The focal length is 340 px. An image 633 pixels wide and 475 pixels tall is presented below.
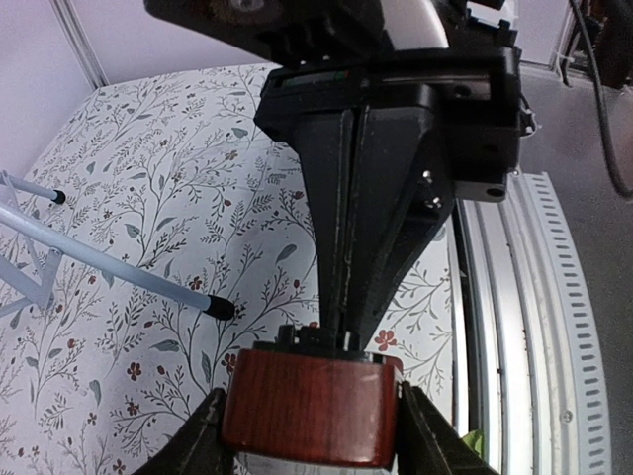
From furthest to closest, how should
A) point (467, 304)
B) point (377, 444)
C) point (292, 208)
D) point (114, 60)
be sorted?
point (114, 60) > point (292, 208) > point (467, 304) > point (377, 444)

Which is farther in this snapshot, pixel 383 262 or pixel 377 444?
pixel 383 262

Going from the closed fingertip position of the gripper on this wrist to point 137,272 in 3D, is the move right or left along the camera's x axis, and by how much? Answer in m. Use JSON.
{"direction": "left", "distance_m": 0.132}

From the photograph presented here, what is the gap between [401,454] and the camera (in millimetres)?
81

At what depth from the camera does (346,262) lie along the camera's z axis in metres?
0.10

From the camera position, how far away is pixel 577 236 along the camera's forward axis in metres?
0.30

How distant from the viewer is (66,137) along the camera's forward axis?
52.3 cm

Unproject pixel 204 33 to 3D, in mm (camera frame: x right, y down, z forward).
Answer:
(-26, -48, 68)

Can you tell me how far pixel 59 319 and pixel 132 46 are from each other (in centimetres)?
59.6

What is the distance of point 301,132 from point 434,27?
2.33 inches

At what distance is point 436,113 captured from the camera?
0.09 meters

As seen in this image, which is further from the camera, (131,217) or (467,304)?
(131,217)

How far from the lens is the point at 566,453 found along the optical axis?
18.1 cm

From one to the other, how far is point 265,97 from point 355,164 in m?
0.05

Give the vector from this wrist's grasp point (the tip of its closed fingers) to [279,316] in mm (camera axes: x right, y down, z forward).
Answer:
(-30, 20, 194)

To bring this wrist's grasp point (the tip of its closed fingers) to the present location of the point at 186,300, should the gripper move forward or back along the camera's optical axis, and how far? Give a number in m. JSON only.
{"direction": "forward", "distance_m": 0.162}

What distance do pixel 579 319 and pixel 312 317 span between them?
0.845ft

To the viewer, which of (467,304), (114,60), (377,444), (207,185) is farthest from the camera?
(114,60)

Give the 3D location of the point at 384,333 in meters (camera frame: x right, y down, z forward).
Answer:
(0.059, 0.084, 0.268)

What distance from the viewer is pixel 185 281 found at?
316 millimetres

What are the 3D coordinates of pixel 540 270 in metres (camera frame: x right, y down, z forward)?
(0.224, 0.037, 0.281)

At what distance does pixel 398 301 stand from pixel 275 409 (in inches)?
9.24

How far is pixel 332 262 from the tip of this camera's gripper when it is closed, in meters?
0.04

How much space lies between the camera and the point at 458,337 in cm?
26.2

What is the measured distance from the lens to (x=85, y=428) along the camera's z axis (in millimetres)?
230

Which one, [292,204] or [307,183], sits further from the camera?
[292,204]
